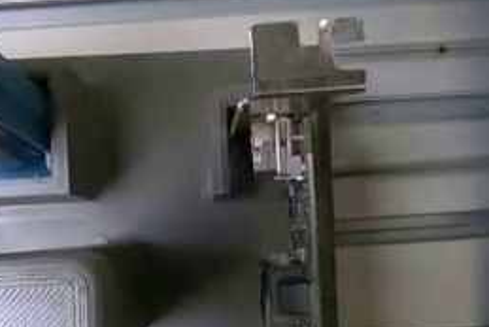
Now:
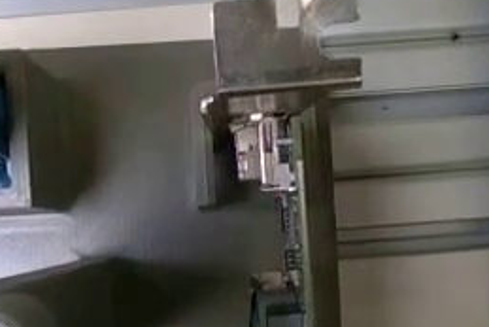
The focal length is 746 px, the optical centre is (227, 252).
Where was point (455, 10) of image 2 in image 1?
[442, 26]
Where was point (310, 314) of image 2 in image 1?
[316, 284]
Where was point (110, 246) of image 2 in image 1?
[132, 232]
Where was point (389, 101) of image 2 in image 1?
[383, 105]
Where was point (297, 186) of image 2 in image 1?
[306, 175]
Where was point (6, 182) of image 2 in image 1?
[44, 172]
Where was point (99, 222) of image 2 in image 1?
[122, 210]
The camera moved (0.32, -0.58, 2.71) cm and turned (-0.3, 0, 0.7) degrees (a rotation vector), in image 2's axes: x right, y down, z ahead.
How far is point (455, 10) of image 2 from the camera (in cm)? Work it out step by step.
Same point in image 1: (442, 26)
Lens distortion: small
Corrected for the turn = (442, 26) rotated by (0.3, 0, -0.7) degrees = (440, 19)
Disparity in x = 440 - 455 = -15 px
Pixels from centre = 440 - 227 = 213 px
Depth = (focal length · move right - pixels from centre · move ahead) / disparity = (746 · 0.32 - 213 · 2.71) / (-15) = (238.72 - 577.23) / (-15) = -338.51 / (-15) = 22.6 cm
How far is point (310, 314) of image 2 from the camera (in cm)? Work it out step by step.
Same point in image 1: (316, 284)
Lens distortion: small
Corrected for the turn = (316, 284) rotated by (0.3, 0, -0.7) degrees = (316, 279)
Disparity in y = 279 - 314 = -35 px
Pixels from centre = 279 - 252 = 27 px
Depth = (focal length · move down - pixels from centre · move ahead) / disparity = (746 · (-0.58) - 27 · 2.71) / (-35) = (-432.68 - 73.17) / (-35) = -505.85 / (-35) = 14.5 cm
